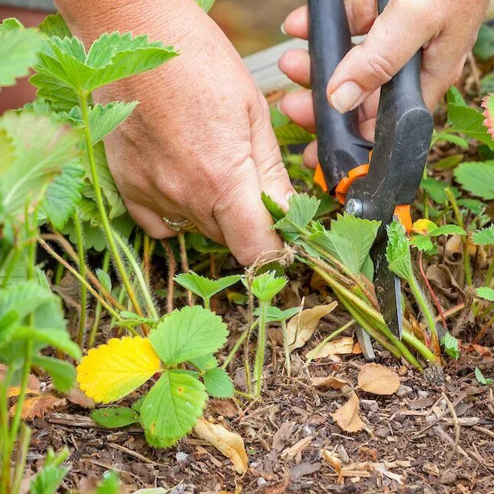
(1) Next, the distance between the pruning shears located at (392, 126) and the plant stem located at (102, 207). A rough figure will do.
Solution: about 0.14 m
